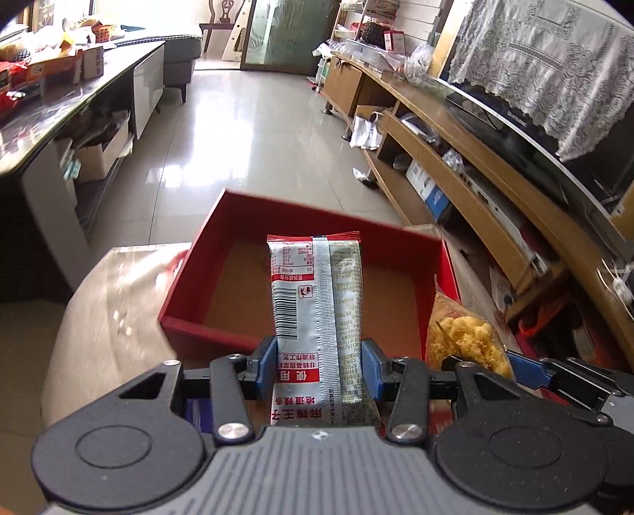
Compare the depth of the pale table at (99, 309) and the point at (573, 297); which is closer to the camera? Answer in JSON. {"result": "pale table at (99, 309)"}
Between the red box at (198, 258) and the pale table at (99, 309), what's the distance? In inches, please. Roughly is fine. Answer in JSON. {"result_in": 5}
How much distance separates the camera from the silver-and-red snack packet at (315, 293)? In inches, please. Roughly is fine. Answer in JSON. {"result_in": 5}
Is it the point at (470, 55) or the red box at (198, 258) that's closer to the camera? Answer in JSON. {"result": "red box at (198, 258)"}
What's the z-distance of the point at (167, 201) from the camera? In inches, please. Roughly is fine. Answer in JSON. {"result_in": 31}
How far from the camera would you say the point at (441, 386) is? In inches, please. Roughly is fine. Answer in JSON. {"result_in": 3}
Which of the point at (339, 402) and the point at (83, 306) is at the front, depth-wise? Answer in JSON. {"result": "point at (339, 402)"}
